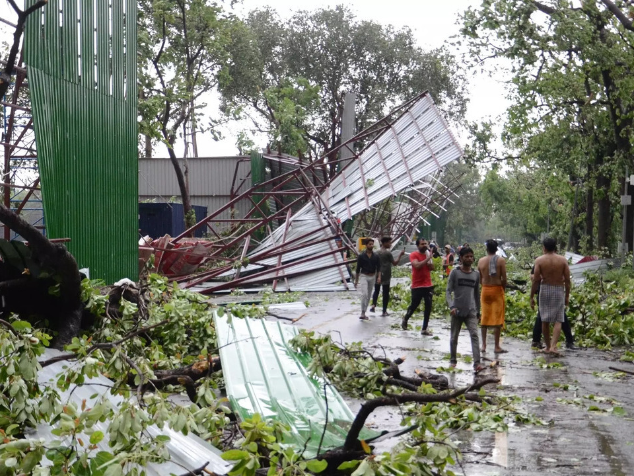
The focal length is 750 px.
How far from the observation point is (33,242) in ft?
23.6

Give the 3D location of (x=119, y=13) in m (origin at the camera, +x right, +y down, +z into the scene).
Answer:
(-3.63, -4.12, 13.60)

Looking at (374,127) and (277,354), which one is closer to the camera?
(277,354)

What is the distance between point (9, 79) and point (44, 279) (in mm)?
3018

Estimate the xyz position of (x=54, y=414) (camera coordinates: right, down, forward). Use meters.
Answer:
(-1.67, 1.13, 4.71)

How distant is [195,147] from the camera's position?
139 feet

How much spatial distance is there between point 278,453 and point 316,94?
38.2 meters

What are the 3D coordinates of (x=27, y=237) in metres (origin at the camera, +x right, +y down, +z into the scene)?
(-2.77, 0.00, 7.04)

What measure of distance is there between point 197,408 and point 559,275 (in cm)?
804

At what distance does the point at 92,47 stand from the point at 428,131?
12.1 meters

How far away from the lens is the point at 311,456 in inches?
206

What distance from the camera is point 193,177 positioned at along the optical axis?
37.4m

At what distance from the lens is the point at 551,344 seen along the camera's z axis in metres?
12.3

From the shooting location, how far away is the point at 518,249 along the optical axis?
77.5 metres

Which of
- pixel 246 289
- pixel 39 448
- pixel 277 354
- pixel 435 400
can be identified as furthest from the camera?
pixel 246 289

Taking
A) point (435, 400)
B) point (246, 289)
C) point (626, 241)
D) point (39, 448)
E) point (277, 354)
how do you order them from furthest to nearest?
point (626, 241)
point (246, 289)
point (277, 354)
point (435, 400)
point (39, 448)

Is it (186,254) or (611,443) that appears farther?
(186,254)

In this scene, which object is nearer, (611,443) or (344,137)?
(611,443)

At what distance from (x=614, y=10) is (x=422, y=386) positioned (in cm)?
1756

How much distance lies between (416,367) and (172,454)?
6.41 meters

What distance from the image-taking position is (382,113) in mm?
48398

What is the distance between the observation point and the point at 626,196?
24.9 metres

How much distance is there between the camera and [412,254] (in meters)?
13.9
